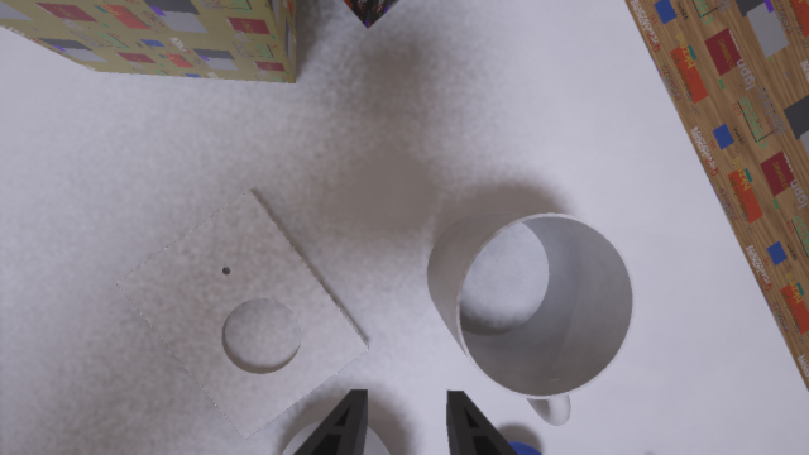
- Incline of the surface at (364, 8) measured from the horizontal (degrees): 90
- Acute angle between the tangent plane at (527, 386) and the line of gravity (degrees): 1
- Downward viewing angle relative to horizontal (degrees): 81
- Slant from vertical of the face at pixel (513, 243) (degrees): 90
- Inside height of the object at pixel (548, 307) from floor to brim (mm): 78
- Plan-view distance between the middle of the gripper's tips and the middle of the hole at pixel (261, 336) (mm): 62
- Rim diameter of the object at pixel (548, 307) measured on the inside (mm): 77
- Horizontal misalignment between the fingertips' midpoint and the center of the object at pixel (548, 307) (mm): 72
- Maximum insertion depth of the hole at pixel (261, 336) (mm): 9
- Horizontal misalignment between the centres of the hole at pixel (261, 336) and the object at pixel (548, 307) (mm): 132
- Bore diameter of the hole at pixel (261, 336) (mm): 42
